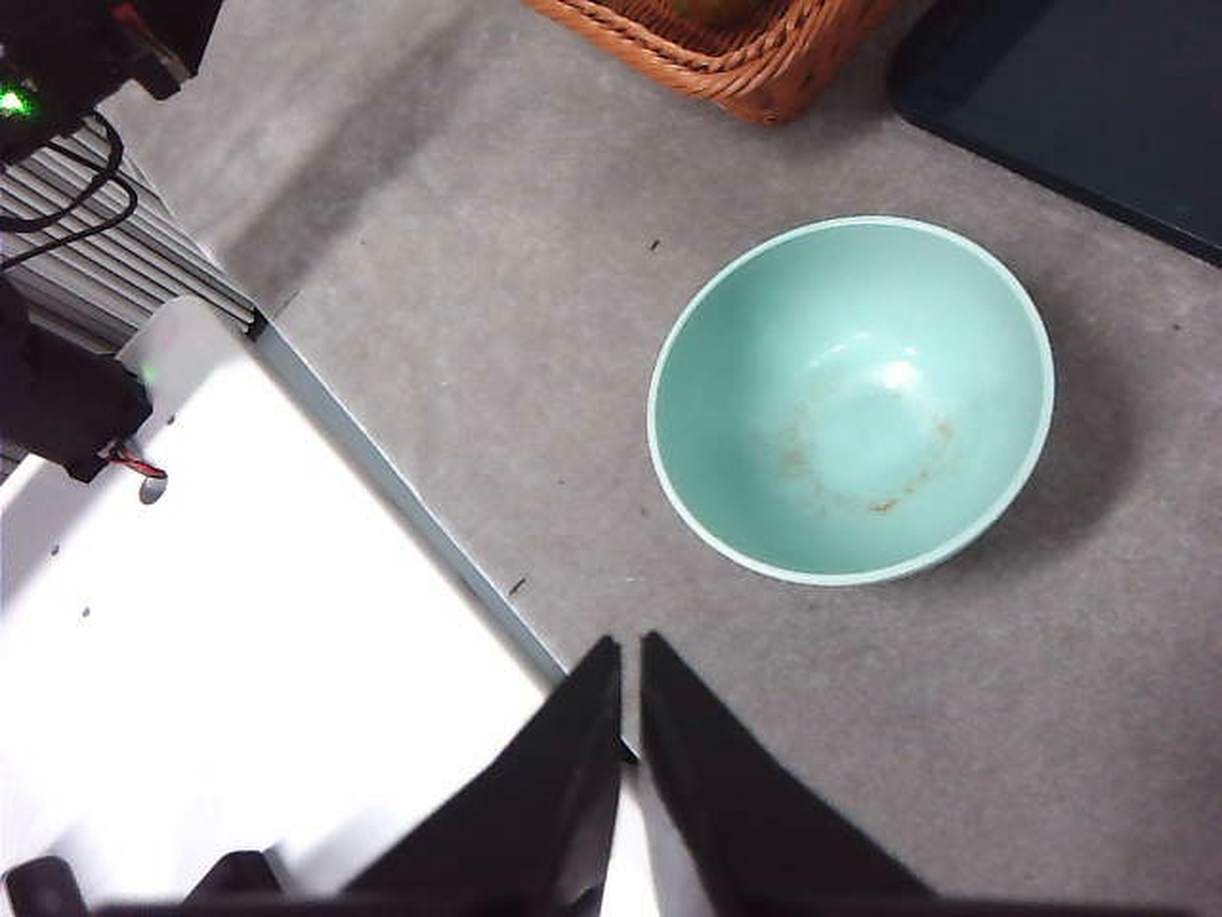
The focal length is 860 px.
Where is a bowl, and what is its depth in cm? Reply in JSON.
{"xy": [850, 390], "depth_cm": 31.4}
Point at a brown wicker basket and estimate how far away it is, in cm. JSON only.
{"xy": [760, 67], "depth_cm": 30.8}
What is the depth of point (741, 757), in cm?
8.6
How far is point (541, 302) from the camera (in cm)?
39.1
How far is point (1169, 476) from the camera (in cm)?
26.6
